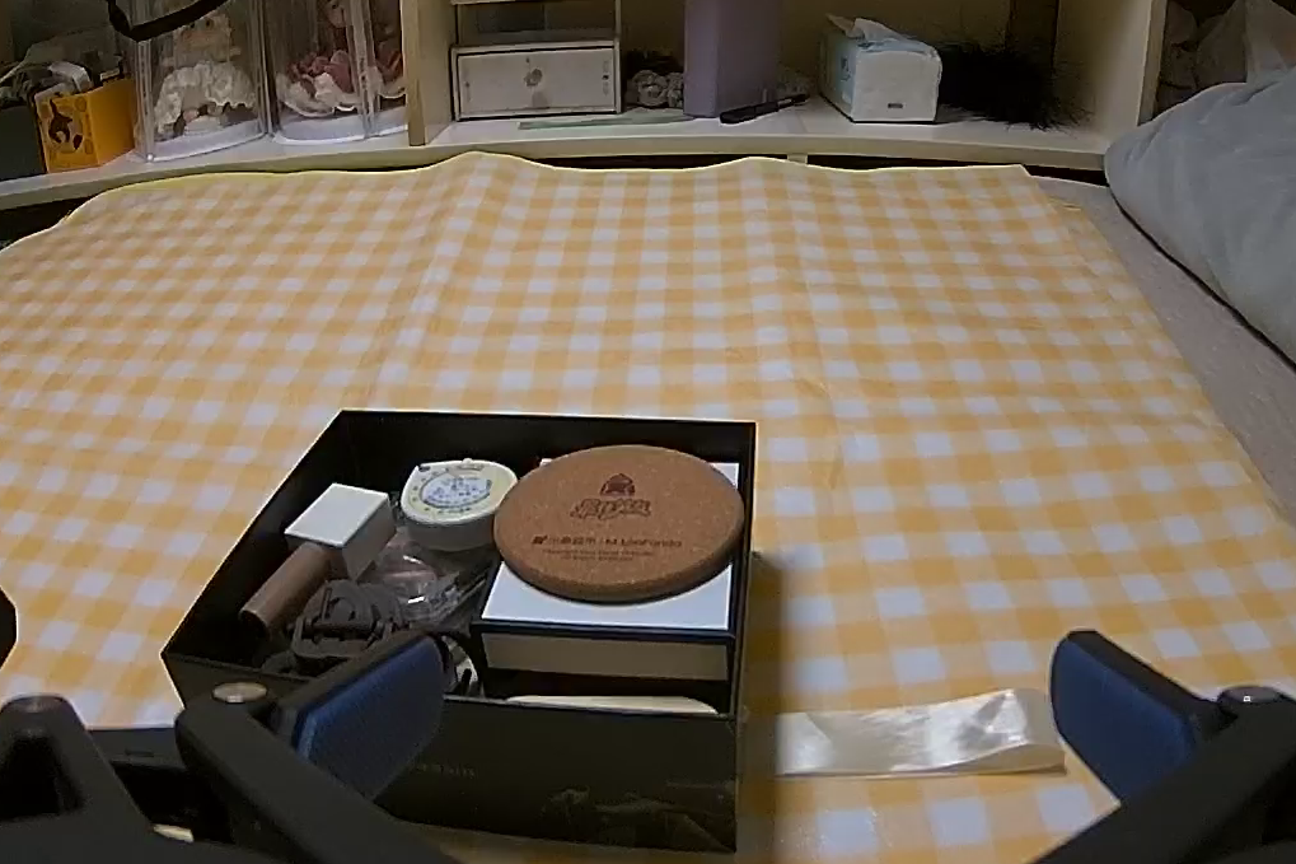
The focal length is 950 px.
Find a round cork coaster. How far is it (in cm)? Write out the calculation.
Location: (621, 524)
Edge pixels: (494, 524), (743, 524)
Size in the image = 743 - 494 = 249 px
Physical size ≈ 9.7 cm
Depth = focal length * physical size / size in the image = 950 * 9.7 / 249 = 37.0 cm
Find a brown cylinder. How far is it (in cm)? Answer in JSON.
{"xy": [284, 588], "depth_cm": 32.8}
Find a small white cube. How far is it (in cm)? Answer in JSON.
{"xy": [341, 518], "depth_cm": 36.3}
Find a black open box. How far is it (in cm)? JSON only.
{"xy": [583, 776], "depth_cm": 27.6}
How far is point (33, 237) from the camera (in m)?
0.715
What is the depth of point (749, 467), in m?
0.399
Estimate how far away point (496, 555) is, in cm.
38.3
